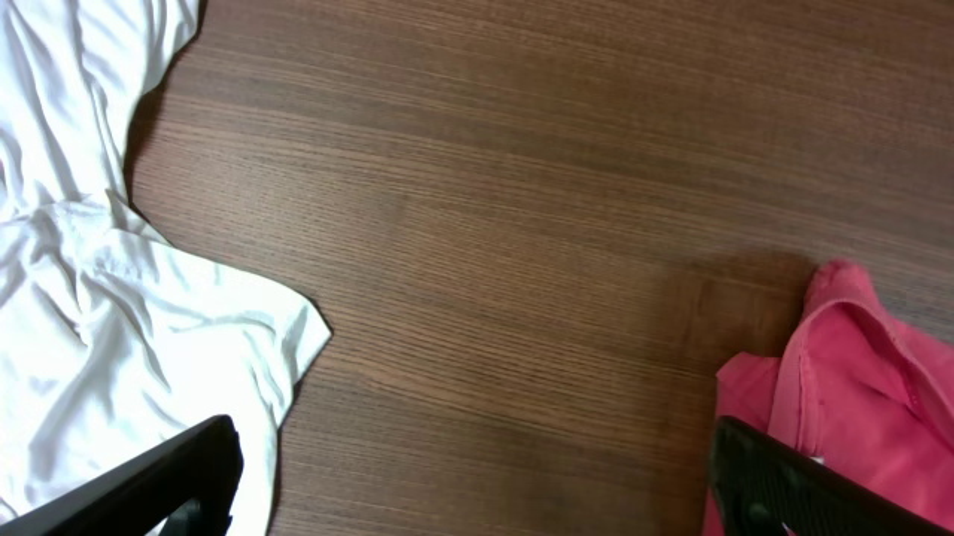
jaw tips to the red T-shirt located at column 865, row 374 forward along the gripper's axis - 10.9 cm.
estimated depth of the large white shirt located at column 90, row 328 - 21.8 cm.
lateral correction for the red T-shirt located at column 865, row 374 - Right.
the large white shirt located at column 90, row 328 lateral side relative to the gripper - Left.
